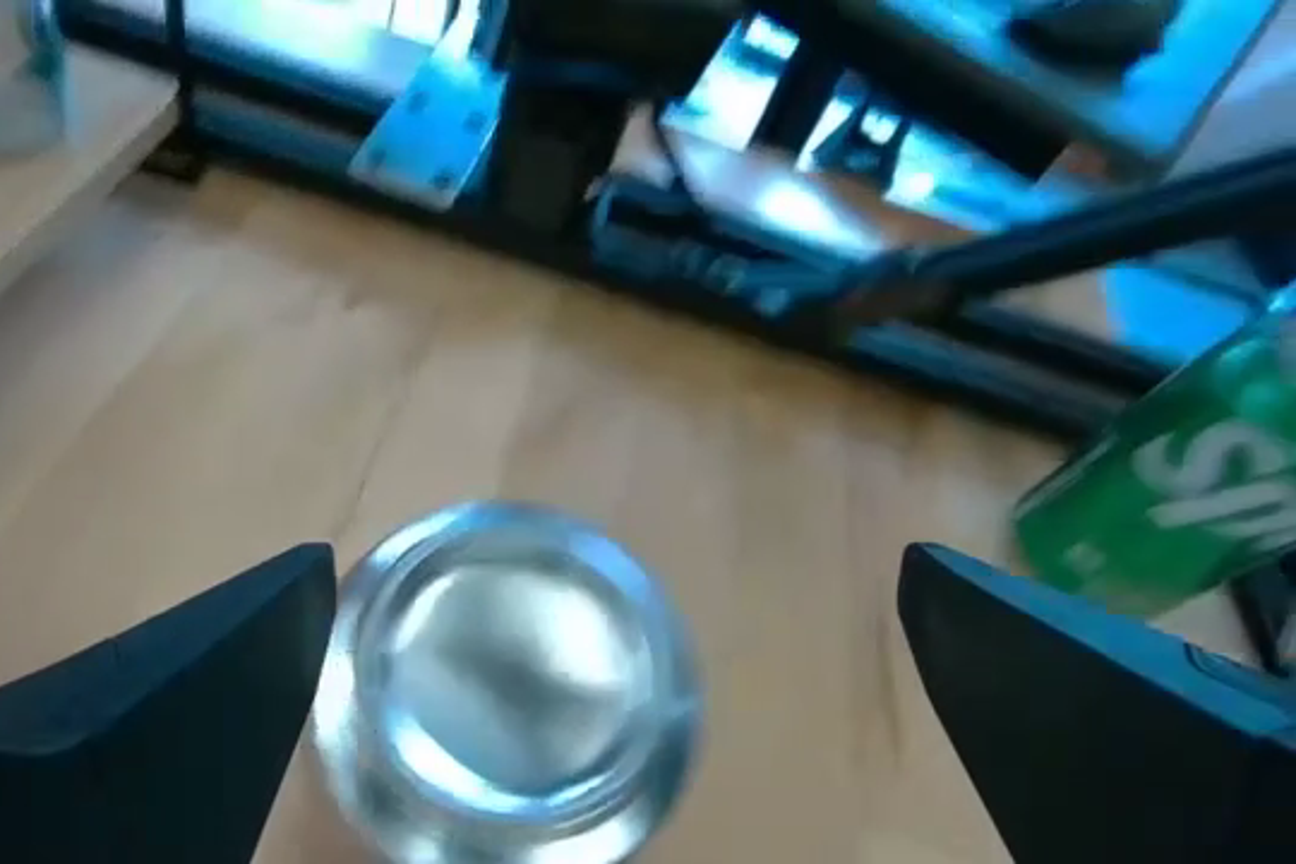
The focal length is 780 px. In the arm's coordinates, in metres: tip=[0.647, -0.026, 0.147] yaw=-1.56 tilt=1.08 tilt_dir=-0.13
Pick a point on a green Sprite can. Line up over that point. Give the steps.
Green Sprite can: at (1162, 514)
Spot straight below the gripper: (569, 640)
Offset right in the picture ~ 0.233 m
Offset up in the picture ~ 0.098 m
Picture right, in the arm's axes = (cos(yaw), sin(yaw)) = (cos(-1.56), sin(-1.56)) = (0.011, -1.000)
Picture up, in the arm's axes = (-sin(yaw), cos(yaw)) = (1.000, 0.011)
Move = offset right * picture right + offset up * picture up = 0.233 * (0.011, -1.000) + 0.098 * (1.000, 0.011) = (0.101, -0.232) m
Target = tip + move = (0.647, -0.026) + (0.101, -0.232) = (0.748, -0.258) m
Distance to move = sqrt(0.101**2 + (-0.232)**2) = 0.253 m
Lined up before moving (within 0.02 m)? 0.253 >= 0.02, so no
